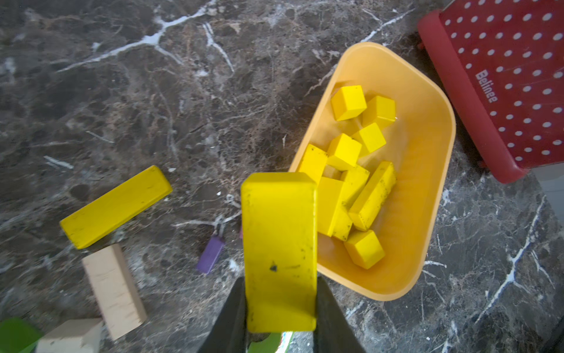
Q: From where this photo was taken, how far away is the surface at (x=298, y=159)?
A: 18.6 cm
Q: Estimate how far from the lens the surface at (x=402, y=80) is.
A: 25.0 cm
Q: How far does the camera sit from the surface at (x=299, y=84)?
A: 27.5 cm
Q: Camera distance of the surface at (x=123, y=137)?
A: 21.4 cm
